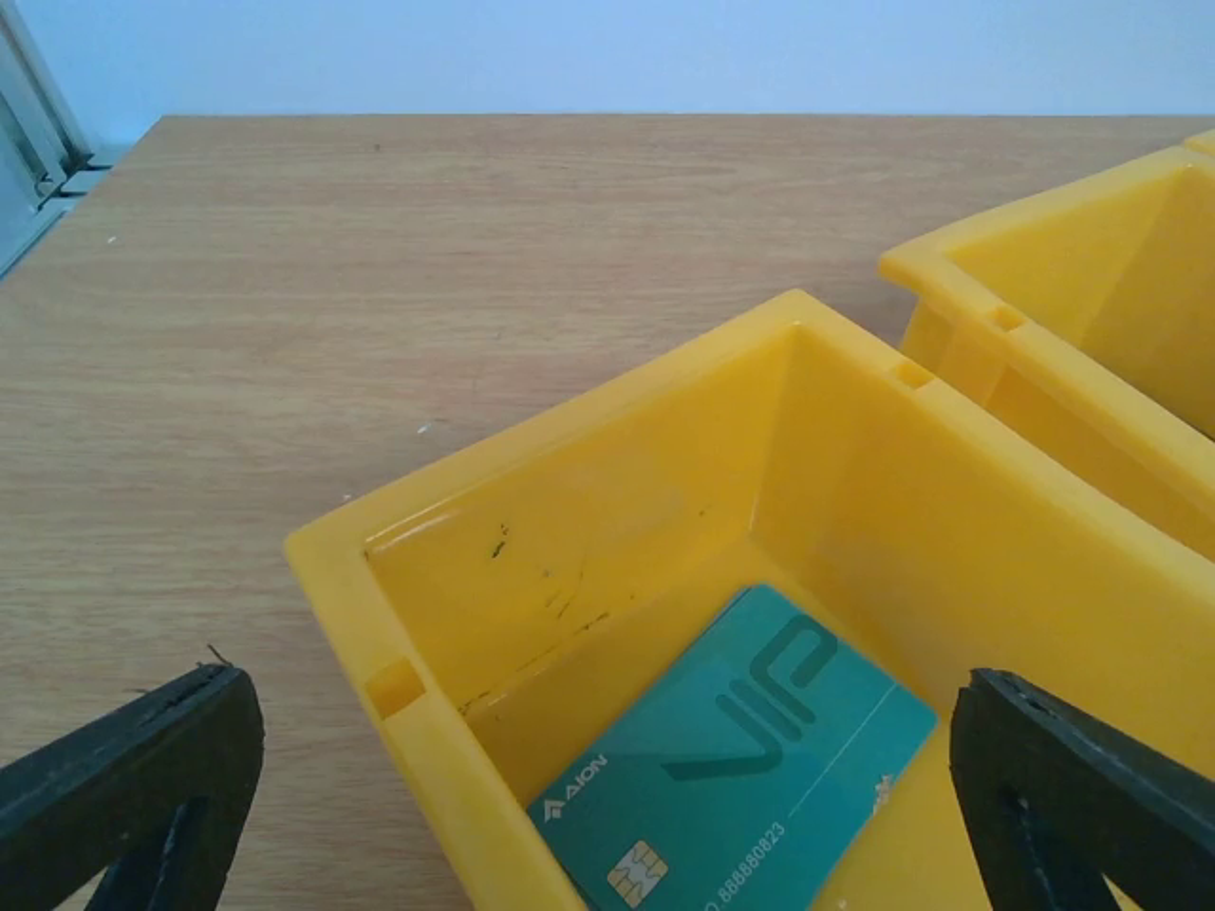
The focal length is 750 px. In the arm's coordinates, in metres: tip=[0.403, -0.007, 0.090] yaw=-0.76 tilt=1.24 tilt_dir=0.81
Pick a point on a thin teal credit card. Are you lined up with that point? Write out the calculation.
Thin teal credit card: at (731, 786)
Where the gripper would land, going straight down: (601, 884)
Error right in the picture ≈ 0.028 m
Error up in the picture ≈ 0.020 m
Picture right, in the arm's axes = (cos(yaw), sin(yaw)) = (cos(-0.76), sin(-0.76)) = (0.725, -0.689)
Picture up, in the arm's axes = (-sin(yaw), cos(yaw)) = (0.689, 0.725)
Move = error right * picture right + error up * picture up = 0.028 * (0.725, -0.689) + 0.020 * (0.689, 0.725) = (0.034, -0.005) m
Target = tip + move = (0.403, -0.007) + (0.034, -0.005) = (0.437, -0.012) m
Length of the move = sqrt(0.034^2 + (-0.005)^2) = 0.034 m
Lined up (within 0.02 m)? 0.034 >= 0.02, so no
